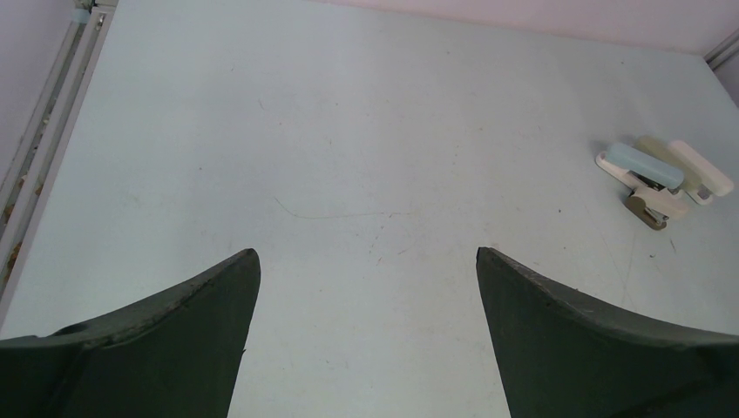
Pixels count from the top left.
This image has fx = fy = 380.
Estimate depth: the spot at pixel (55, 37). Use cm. 51.0 centimeters.
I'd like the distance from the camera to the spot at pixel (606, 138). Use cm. 60.4 centimeters.
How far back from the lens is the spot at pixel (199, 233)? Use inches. 15.7 inches.
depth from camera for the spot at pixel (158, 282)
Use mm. 369 millimeters.
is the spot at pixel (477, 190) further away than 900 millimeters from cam No.
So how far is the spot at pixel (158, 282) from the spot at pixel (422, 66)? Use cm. 47.3 centimeters.
